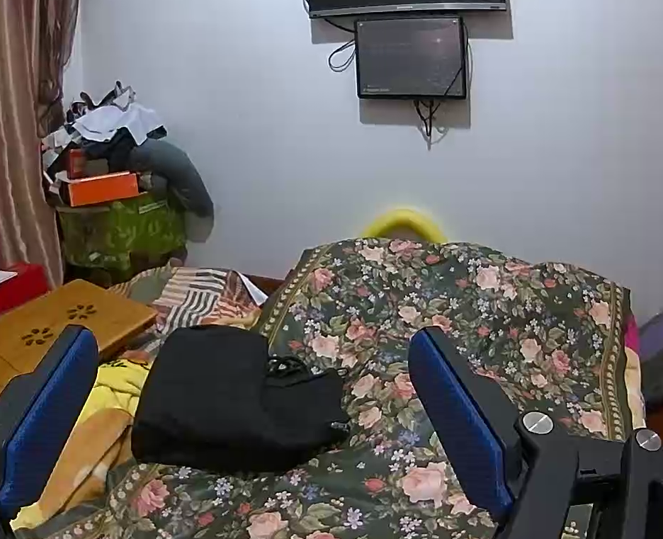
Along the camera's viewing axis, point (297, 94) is 1.58 m out.
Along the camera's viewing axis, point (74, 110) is 1.56 m out.
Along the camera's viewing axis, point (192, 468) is 0.52 m out.
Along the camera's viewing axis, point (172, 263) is 1.85 m out.
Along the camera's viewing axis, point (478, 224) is 1.55 m out.
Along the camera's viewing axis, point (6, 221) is 1.45 m out.
